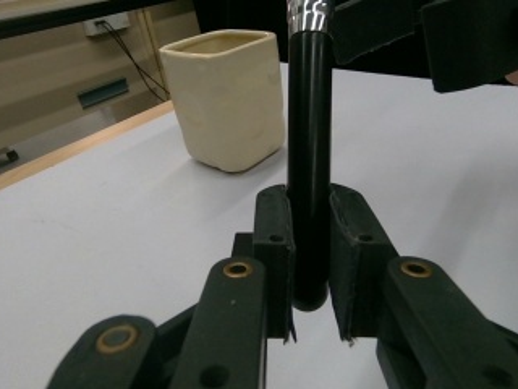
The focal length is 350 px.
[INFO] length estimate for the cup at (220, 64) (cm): 13
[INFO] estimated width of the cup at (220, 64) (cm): 9
